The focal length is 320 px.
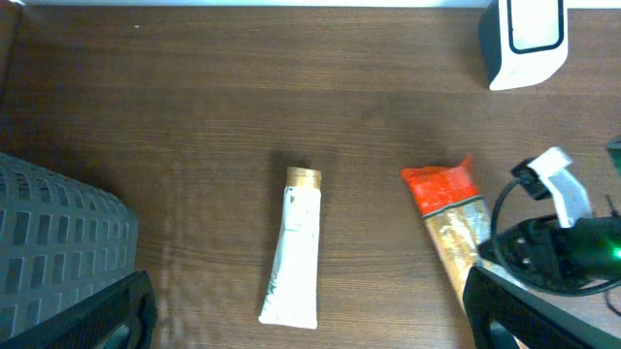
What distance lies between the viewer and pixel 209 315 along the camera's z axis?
43.5 cm

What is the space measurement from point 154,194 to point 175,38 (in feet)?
0.854

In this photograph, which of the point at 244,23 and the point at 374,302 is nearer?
the point at 374,302

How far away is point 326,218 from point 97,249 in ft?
0.932

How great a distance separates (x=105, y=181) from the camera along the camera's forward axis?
1.561 feet

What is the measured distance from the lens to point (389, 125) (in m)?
0.477

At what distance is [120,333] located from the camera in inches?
3.38

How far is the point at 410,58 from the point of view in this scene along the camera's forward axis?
0.496 metres

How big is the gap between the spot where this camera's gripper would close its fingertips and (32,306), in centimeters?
29.8

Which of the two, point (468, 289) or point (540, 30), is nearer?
point (468, 289)

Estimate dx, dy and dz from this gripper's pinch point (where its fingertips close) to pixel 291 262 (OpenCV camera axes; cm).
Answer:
(-2.5, 8.1, 31.8)

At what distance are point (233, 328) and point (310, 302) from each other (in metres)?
0.113

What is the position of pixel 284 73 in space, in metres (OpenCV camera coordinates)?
(-0.042, -0.162, 0.499)

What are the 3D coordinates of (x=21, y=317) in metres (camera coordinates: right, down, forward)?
(-0.233, 0.115, 0.252)

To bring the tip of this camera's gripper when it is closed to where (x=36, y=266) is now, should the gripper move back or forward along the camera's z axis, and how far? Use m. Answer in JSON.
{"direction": "forward", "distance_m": 0.171}

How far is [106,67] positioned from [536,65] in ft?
2.137

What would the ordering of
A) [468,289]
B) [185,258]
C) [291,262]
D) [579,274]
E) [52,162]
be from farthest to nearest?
1. [52,162]
2. [185,258]
3. [291,262]
4. [579,274]
5. [468,289]

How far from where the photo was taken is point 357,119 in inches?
18.91

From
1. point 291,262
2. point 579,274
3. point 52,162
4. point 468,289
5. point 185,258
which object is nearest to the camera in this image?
point 468,289

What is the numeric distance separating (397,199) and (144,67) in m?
0.453

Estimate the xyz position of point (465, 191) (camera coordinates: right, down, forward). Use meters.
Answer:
(0.206, 0.022, 0.420)

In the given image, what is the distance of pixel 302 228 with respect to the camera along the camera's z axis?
0.413m

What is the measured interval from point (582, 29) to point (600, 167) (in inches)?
8.78

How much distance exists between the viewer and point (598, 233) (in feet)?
0.900

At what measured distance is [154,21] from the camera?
1.723 feet

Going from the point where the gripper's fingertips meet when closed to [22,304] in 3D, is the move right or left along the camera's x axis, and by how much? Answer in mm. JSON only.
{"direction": "left", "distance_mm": 233}

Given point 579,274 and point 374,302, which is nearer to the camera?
point 579,274
